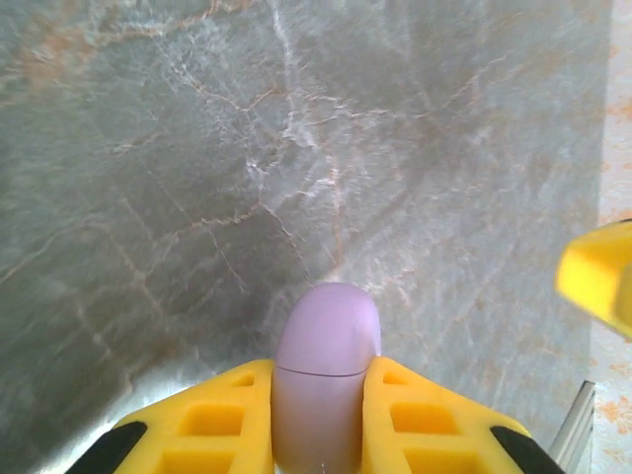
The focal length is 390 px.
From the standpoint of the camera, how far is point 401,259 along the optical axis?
6.81 inches

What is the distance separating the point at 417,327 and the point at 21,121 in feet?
0.558

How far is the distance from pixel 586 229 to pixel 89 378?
0.506m

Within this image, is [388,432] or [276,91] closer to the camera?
[388,432]

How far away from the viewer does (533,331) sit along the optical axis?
329mm

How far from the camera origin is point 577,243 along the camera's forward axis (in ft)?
0.373

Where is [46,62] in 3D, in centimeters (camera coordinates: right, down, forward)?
(-5.3, -3.5, 7.7)

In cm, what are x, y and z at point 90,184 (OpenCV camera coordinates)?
(-4.8, -1.2, 8.4)

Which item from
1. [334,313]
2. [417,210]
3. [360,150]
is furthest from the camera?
[417,210]

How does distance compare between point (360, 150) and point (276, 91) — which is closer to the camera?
point (276, 91)

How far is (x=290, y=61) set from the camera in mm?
120

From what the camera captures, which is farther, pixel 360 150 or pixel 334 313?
pixel 360 150

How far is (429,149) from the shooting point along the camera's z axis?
0.596 ft

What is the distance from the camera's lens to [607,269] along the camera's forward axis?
0.096m

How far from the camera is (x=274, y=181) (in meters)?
0.119

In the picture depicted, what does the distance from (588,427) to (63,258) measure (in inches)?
28.02

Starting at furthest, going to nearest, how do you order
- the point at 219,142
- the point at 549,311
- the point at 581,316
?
1. the point at 581,316
2. the point at 549,311
3. the point at 219,142

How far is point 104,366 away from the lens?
3.53 inches

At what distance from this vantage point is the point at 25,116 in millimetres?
75

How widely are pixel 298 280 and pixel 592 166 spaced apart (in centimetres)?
44.7

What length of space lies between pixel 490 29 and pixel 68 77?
22.0 cm

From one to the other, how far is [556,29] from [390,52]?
0.232 metres

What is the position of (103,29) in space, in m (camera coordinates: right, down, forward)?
(-0.045, -0.045, 0.083)
